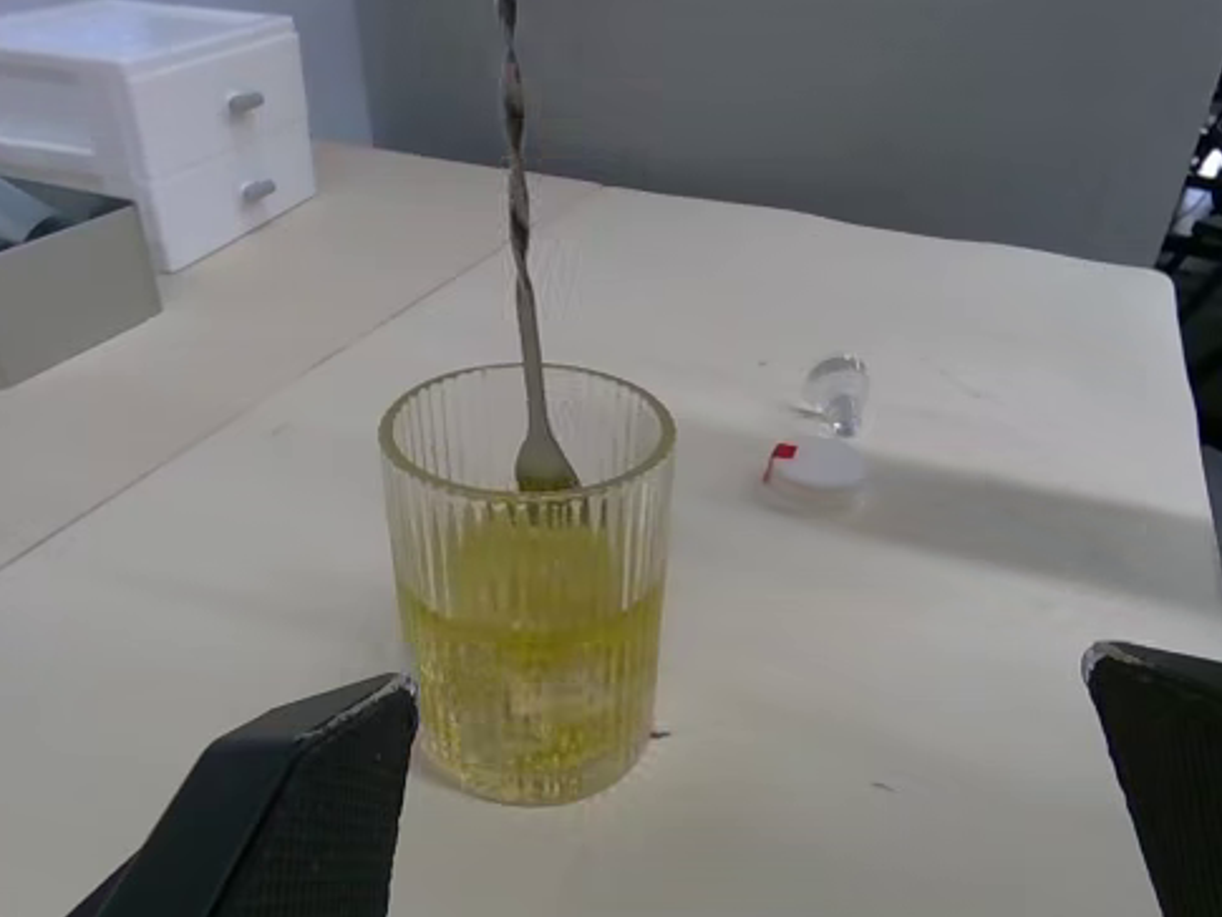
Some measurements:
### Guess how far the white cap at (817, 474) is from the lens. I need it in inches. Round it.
Its depth is about 15 in.

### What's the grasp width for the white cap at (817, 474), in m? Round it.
About 0.04 m, judging by the image.

